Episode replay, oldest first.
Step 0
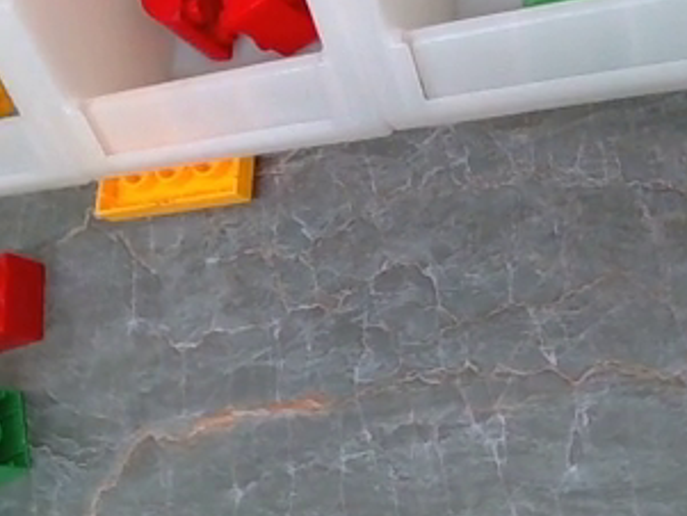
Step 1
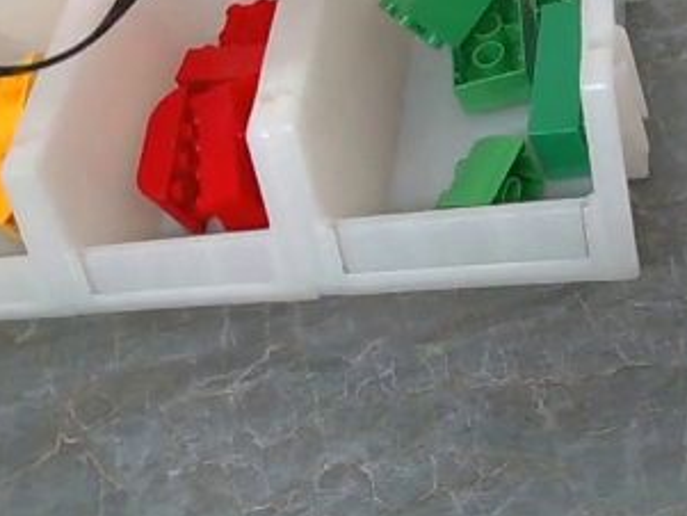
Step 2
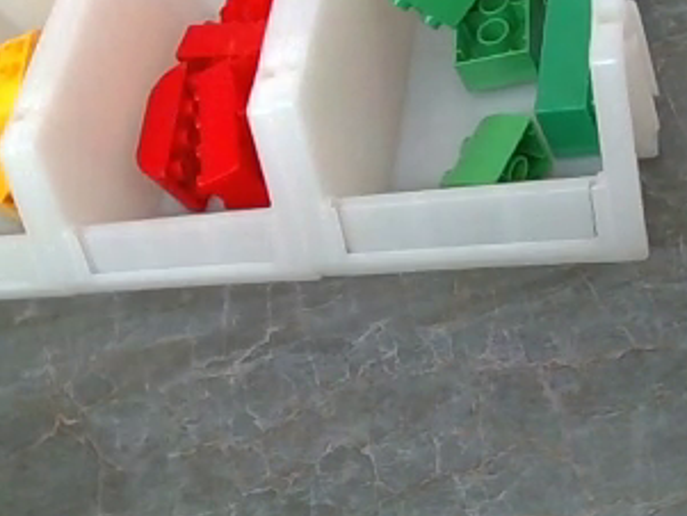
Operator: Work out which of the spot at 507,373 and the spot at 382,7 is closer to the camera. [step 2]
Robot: The spot at 507,373.
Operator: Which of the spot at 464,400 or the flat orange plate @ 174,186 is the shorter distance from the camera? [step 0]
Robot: The spot at 464,400.
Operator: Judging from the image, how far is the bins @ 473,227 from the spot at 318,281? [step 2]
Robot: 0.091 meters.
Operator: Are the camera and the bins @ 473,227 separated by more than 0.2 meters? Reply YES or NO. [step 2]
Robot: YES.
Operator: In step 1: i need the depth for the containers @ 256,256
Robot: 0.346 meters.
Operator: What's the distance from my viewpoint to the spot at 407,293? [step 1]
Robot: 0.356 meters.
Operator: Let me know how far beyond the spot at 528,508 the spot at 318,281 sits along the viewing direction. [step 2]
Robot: 0.081 meters.
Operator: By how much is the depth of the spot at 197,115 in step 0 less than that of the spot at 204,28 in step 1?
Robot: 0.171 meters.
